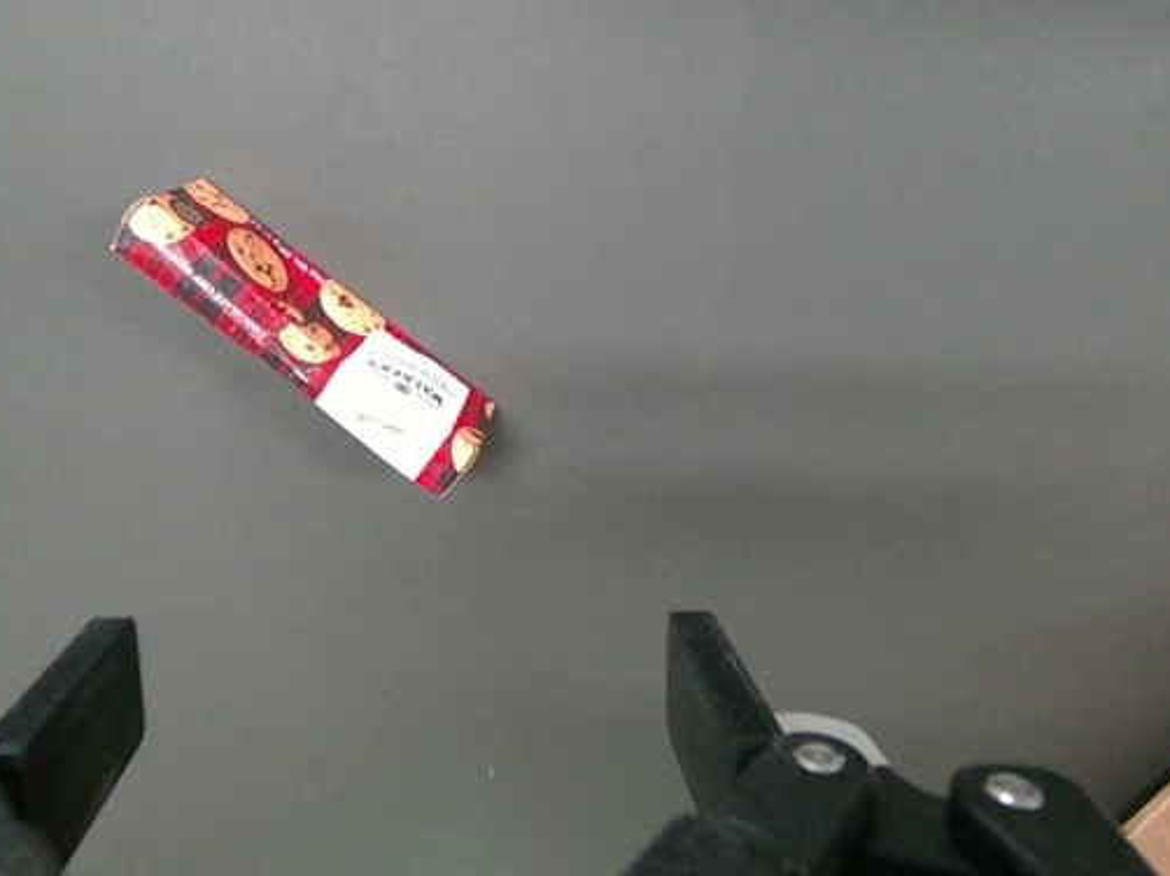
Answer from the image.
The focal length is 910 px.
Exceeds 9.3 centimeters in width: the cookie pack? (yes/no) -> No
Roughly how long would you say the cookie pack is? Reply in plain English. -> The length of the cookie pack is about 24.3 centimeters.
